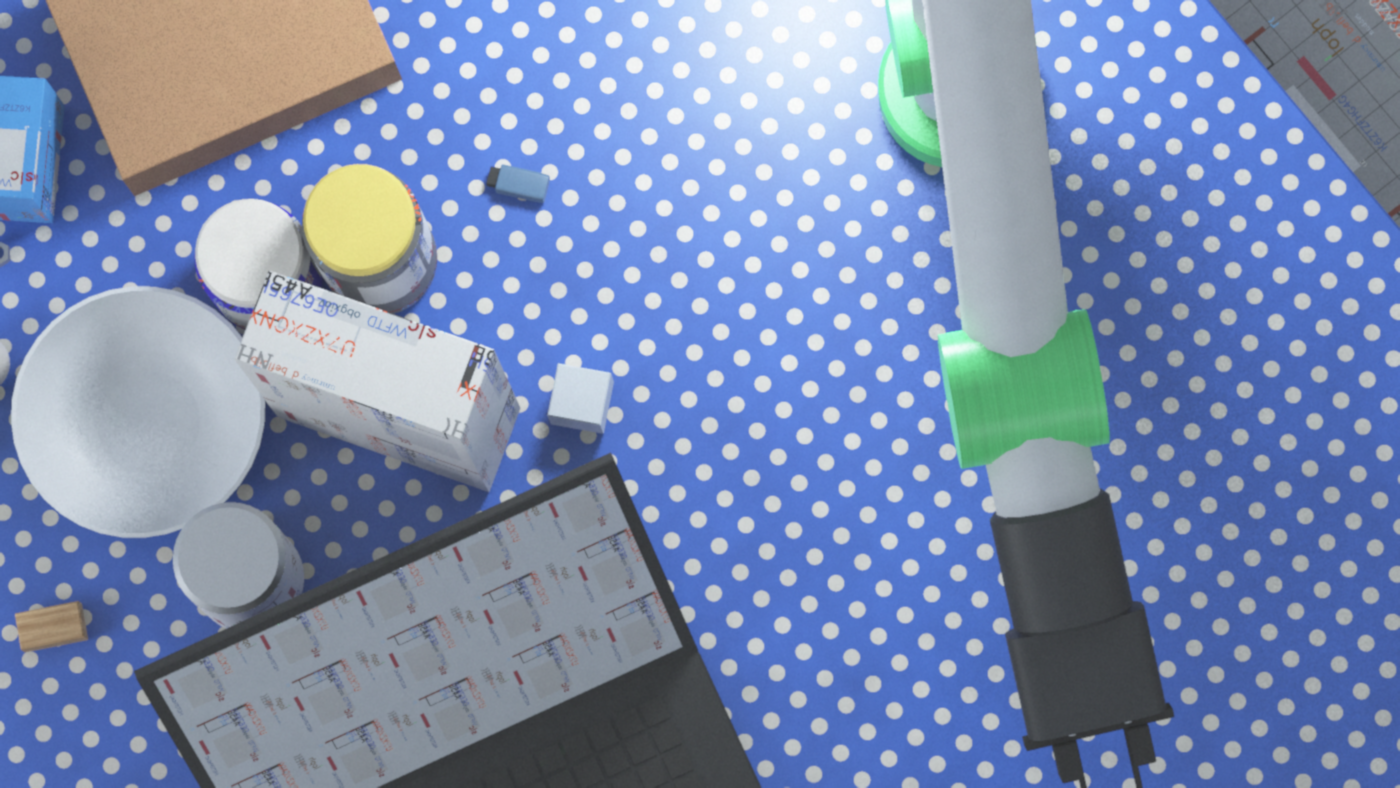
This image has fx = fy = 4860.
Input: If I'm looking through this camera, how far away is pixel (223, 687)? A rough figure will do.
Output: 3.1 m
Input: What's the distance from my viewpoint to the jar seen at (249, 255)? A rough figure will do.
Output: 3.2 m
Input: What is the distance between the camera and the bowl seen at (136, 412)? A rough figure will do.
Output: 3.3 m
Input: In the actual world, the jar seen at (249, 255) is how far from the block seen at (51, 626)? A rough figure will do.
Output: 0.3 m
